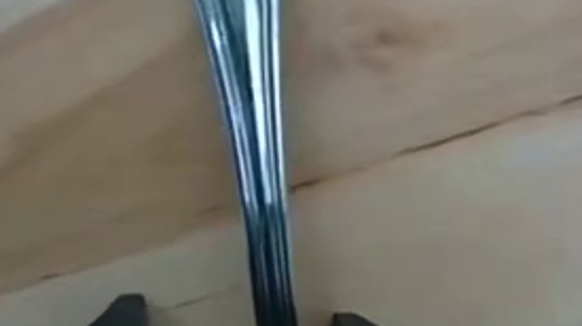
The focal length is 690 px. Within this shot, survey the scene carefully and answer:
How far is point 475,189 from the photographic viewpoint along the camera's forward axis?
0.356ft

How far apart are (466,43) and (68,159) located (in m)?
0.06

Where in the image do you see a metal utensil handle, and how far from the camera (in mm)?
[244,111], 100 mm

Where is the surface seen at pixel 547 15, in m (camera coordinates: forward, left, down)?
(0.105, -0.035, -0.020)

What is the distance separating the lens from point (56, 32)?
96 mm

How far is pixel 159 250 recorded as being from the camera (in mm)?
104

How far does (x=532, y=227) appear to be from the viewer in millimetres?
111

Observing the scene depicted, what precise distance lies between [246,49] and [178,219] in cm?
2.7

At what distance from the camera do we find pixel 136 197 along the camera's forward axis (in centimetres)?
10.2

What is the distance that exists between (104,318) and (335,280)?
36 millimetres

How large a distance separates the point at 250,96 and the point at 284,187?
0.047 ft

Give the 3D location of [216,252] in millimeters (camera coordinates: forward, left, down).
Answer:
(105, 12, 14)

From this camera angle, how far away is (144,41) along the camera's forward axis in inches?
3.85

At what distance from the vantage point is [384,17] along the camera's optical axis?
102 mm

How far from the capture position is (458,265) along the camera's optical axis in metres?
0.11
